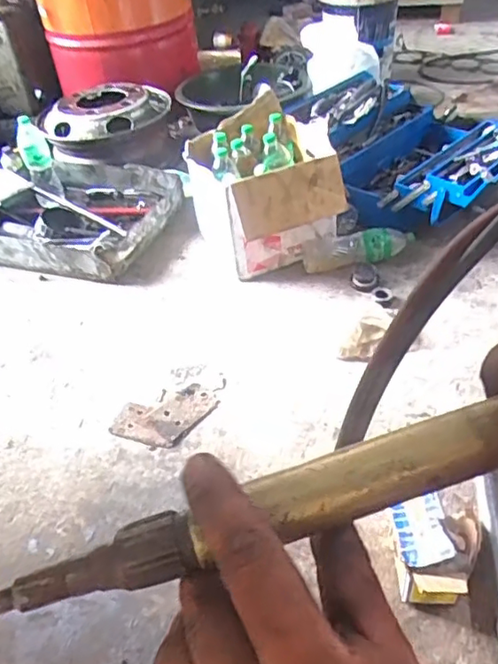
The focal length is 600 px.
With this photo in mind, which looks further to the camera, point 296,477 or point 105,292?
point 105,292

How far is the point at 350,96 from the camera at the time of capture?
147.8cm

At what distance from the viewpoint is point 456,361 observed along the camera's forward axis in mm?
1143

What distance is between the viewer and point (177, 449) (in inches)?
41.74

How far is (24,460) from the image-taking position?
107.6 centimetres

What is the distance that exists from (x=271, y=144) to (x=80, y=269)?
1.726ft

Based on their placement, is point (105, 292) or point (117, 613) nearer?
point (117, 613)

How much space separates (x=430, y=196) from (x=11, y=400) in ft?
3.194

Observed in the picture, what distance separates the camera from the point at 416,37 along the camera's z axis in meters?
2.206

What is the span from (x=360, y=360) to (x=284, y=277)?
0.299 metres

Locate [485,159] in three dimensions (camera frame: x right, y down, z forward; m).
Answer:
(0.523, -0.383, 1.307)

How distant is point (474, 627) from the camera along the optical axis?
2.643ft

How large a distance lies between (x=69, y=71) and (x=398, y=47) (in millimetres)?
1132

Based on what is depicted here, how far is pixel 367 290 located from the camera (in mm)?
1302

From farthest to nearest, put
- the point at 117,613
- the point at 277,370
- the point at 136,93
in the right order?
the point at 136,93 > the point at 277,370 > the point at 117,613

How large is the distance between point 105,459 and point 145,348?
0.276 m

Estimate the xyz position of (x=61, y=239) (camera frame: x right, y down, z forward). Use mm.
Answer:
(-457, -225, 1466)

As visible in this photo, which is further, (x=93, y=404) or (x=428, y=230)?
(x=428, y=230)

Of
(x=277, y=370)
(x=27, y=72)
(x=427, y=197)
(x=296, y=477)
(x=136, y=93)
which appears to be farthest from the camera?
(x=27, y=72)

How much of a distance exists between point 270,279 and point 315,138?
12.83 inches

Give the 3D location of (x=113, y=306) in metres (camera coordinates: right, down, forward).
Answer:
(-0.310, -0.060, 1.384)

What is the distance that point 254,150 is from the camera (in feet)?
4.404

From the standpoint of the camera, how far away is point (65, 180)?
1.693 m
